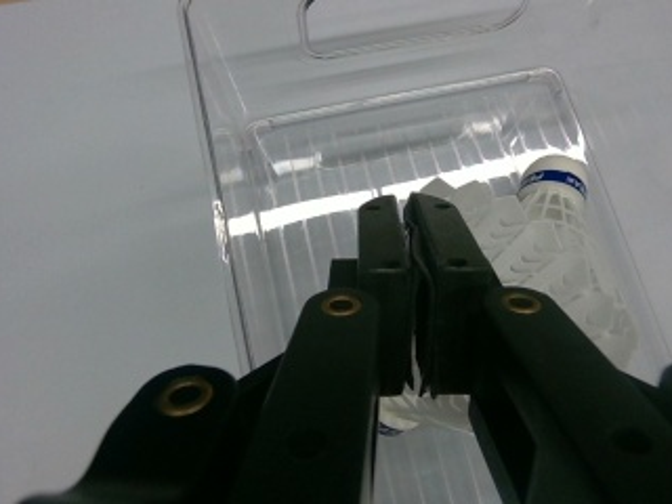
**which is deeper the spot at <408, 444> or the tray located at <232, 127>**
tray located at <232, 127>

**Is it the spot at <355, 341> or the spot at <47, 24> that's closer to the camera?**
spot at <355, 341>

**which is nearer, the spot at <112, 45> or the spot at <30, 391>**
spot at <30, 391>

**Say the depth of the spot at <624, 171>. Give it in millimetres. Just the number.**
200

